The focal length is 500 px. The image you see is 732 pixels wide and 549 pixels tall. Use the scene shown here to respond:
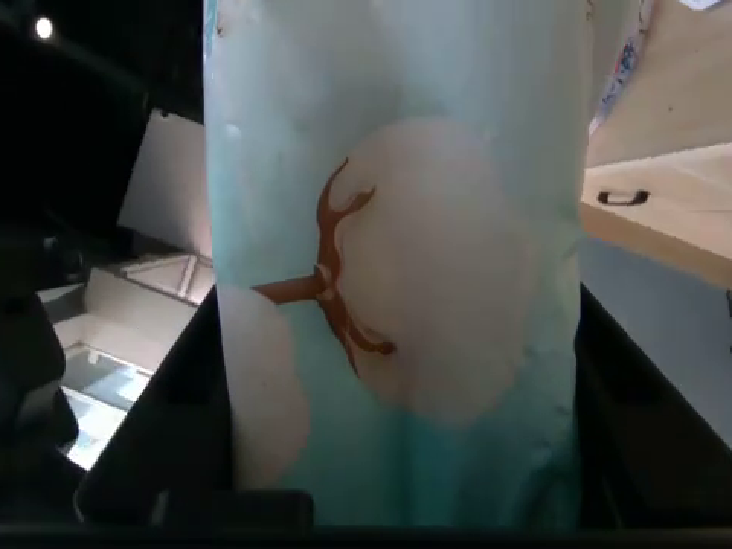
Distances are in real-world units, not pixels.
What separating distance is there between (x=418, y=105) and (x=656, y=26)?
678mm

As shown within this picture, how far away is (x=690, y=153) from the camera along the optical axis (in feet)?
1.491

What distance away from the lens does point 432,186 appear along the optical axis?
0.079m

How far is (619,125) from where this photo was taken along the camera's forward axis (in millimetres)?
610

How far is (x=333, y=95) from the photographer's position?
7.8 centimetres

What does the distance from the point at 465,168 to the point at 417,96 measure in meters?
0.014

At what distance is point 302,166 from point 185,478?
0.050 m

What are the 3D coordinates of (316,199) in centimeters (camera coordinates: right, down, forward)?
(-0.8, -1.2, 7.9)

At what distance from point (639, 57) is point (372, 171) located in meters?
0.677

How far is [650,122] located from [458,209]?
55.8 centimetres

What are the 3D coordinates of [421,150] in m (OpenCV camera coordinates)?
(0.009, -0.020, 0.079)

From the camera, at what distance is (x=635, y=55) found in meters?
0.608

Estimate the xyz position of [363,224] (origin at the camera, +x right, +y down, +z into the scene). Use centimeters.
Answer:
(0.0, -0.8, 7.9)

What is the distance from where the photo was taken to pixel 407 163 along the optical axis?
3.13 inches

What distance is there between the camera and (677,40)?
0.534 metres

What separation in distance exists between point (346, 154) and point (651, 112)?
0.572 m

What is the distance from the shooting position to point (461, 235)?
0.079 m

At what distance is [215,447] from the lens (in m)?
0.079
